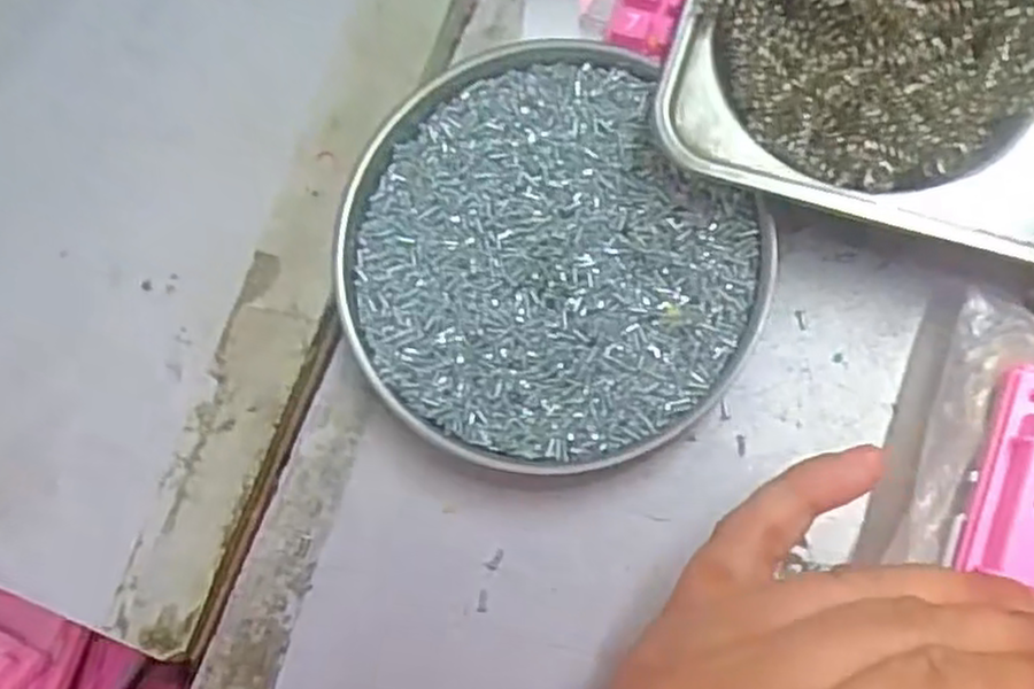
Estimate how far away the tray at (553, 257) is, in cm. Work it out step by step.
Edges: (332, 260), (778, 260)
Physical span: about 14.4 cm
Apparent span = 778 - 332 = 446 px
Focal length: about 880 px
Distance = focal length * physical span / apparent span = 880 * 14.4 / 446 = 28.4 cm
